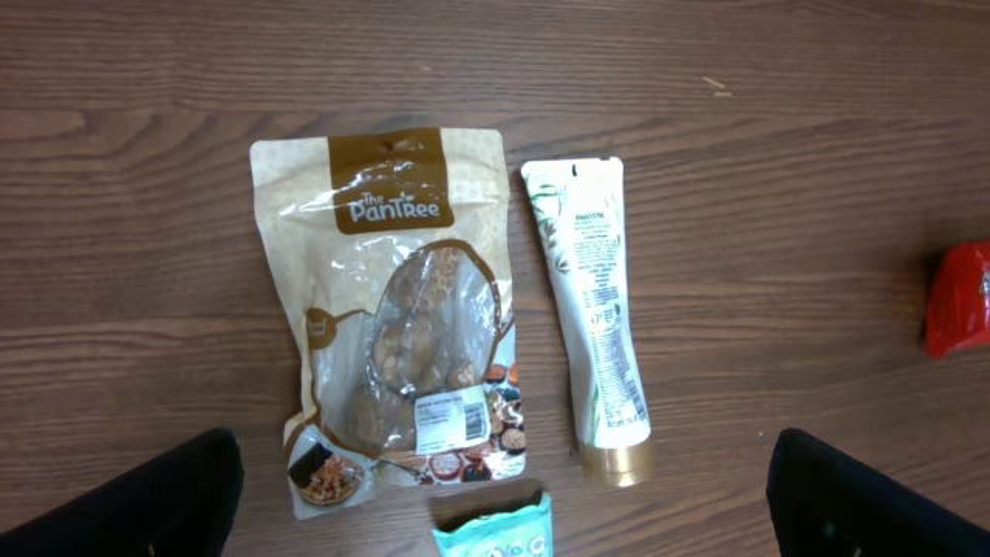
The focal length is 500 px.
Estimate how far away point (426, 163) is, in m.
0.309
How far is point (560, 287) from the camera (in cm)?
31.6
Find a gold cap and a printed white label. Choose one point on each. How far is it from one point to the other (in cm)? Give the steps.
Gold cap: at (616, 466), depth ≈ 31.0 cm
Printed white label: at (452, 412), depth ≈ 31.5 cm
Offset across the image ≈ 10.7 cm
Depth offset = 31.5 - 31.0 = 0.5 cm
Total distance = sqrt(offset across the image^2 + depth offset^2) = sqrt(10.7^2 + 0.5^2) = 10.7 cm
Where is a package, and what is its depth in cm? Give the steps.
Location: (382, 206)
Edges: (376, 135), (405, 485)
Size in the image = sqrt((405 - 376)^2 + (485 - 135)^2) = 351 px
Real size ≈ 21.7 cm
Depth = focal length * real size / size in the image = 500 * 21.7 / 351 = 30.9 cm
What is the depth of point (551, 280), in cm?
34.8
